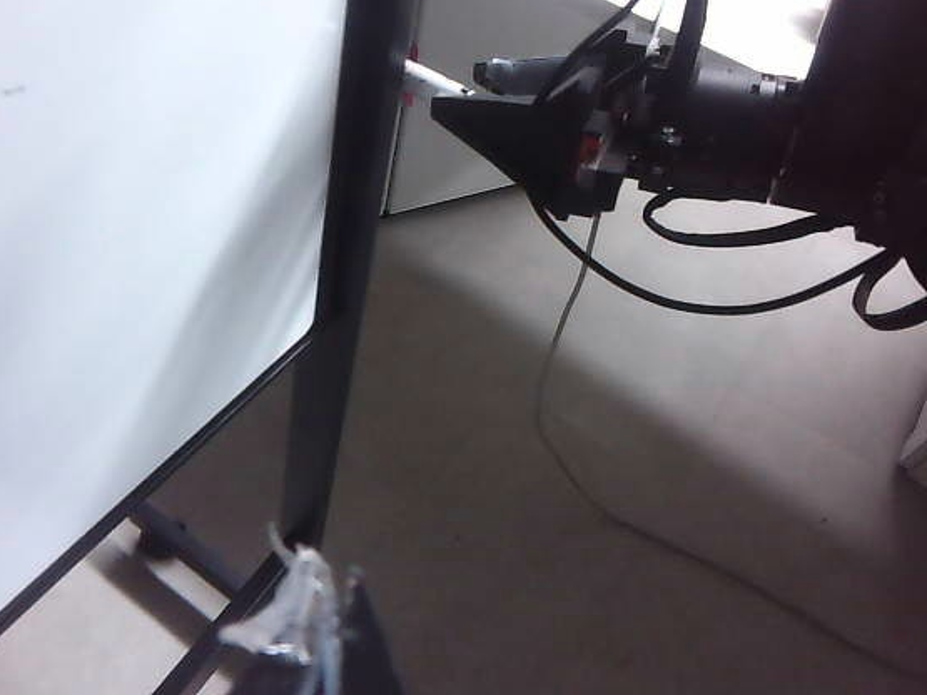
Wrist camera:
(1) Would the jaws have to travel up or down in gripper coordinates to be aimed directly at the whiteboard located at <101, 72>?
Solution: up
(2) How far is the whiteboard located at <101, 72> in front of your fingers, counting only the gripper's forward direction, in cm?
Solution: 18.3 cm
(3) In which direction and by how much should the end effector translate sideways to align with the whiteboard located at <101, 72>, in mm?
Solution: 91 mm left
